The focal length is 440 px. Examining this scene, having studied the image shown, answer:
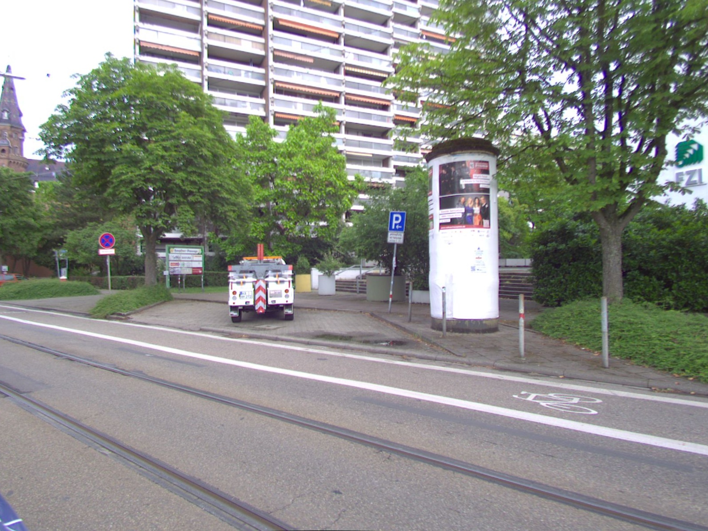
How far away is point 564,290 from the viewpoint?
1328 cm

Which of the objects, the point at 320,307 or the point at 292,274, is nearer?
the point at 292,274

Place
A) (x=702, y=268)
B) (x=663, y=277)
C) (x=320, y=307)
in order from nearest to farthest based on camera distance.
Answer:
(x=702, y=268)
(x=663, y=277)
(x=320, y=307)

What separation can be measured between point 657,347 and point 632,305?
1864 mm

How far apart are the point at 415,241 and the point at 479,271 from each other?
5.79 m

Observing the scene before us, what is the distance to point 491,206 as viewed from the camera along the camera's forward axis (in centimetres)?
982

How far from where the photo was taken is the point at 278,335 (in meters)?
10.4

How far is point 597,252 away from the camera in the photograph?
12813mm

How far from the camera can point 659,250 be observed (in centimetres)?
1269

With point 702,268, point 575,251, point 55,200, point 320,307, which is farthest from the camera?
point 55,200

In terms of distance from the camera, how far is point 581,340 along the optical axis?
27.8ft

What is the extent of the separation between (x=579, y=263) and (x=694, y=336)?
21.5 ft

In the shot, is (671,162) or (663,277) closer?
(671,162)

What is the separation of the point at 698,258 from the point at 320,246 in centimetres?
2491

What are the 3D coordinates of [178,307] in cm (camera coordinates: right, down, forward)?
(-740, 171, 1815)

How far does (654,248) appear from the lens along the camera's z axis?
41.4 feet

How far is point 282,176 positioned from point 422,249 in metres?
14.9

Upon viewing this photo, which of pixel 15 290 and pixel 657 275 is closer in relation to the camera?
pixel 657 275

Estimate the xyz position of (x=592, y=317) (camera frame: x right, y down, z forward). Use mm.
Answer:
(4624, 986, 8888)

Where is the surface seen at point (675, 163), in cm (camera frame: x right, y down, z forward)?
(581, -179, 839)

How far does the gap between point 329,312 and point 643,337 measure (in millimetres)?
9536

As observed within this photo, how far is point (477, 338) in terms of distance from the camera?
9321 mm

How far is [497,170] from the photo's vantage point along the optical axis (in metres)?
10.1
